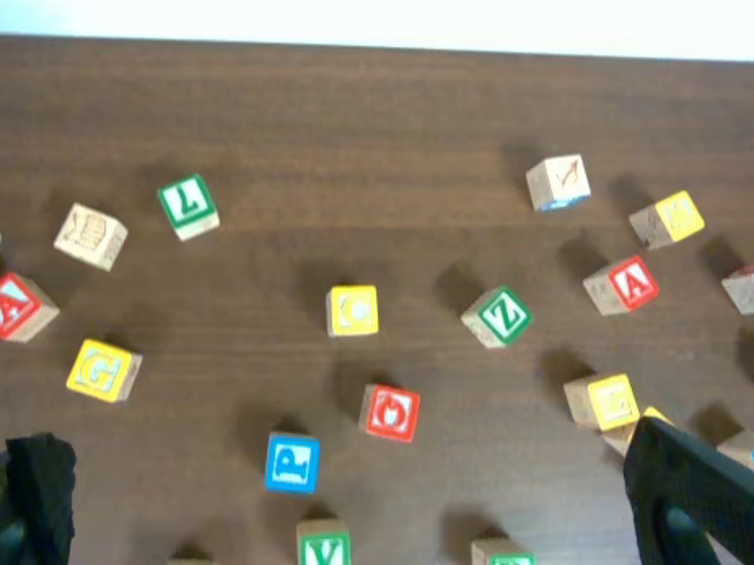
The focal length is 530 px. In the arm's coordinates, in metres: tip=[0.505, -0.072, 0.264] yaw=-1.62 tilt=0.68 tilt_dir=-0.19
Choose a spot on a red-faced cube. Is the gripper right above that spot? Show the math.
Red-faced cube: pixel (388, 420)
Spot straight below the gripper: (284, 408)
Gap right in the image ≈ 0.064 m
Gap up in the image ≈ -0.006 m
Image right, in the arm's axes = (cos(yaw), sin(yaw)) = (cos(-1.62), sin(-1.62)) = (-0.049, -0.999)
Image up, in the arm's axes = (-sin(yaw), cos(yaw)) = (0.999, -0.049)
Move = gap right · image right + gap up · image up = 0.064 · (-0.049, -0.999) + (-0.006) · (0.999, -0.049) = (-0.009, -0.064) m
New position = tip + move = (0.505, -0.072) + (-0.009, -0.064) = (0.496, -0.136) m
Distance to move = √((-0.009)² + (-0.064)²) = 0.065 m
Lined up (within 0.02 m)? 0.065 ≥ 0.02, so no
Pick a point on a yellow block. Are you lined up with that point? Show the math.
Yellow block: pixel (101, 362)
Spot straight below the gripper: (284, 408)
Gap right in the image ≈ -0.114 m
Gap up in the image ≈ 0.027 m
Image right, in the arm's axes = (cos(yaw), sin(yaw)) = (cos(-1.62), sin(-1.62)) = (-0.049, -0.999)
Image up, in the arm's axes = (-sin(yaw), cos(yaw)) = (0.999, -0.049)
Move = gap right · image right + gap up · image up = -0.114 · (-0.049, -0.999) + 0.027 · (0.999, -0.049) = (0.033, 0.113) m
New position = tip + move = (0.505, -0.072) + (0.033, 0.113) = (0.538, 0.041) m
Distance to move = √(0.033² + 0.113²) = 0.118 m
Lined up (within 0.02 m)? 0.118 ≥ 0.02, so no
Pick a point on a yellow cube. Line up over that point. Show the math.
Yellow cube: pixel (352, 310)
Spot straight below the gripper: (284, 408)
Gap right in the image ≈ 0.041 m
Gap up in the image ≈ 0.064 m
Image right, in the arm's axes = (cos(yaw), sin(yaw)) = (cos(-1.62), sin(-1.62)) = (-0.049, -0.999)
Image up, in the arm's axes = (-sin(yaw), cos(yaw)) = (0.999, -0.049)
Move = gap right · image right + gap up · image up = 0.041 · (-0.049, -0.999) + 0.064 · (0.999, -0.049) = (0.062, -0.044) m
New position = tip + move = (0.505, -0.072) + (0.062, -0.044) = (0.567, -0.116) m
Distance to move = √(0.062² + (-0.044)²) = 0.076 m
Lined up before the move (within 0.02 m)? 0.076 ≥ 0.02, so no
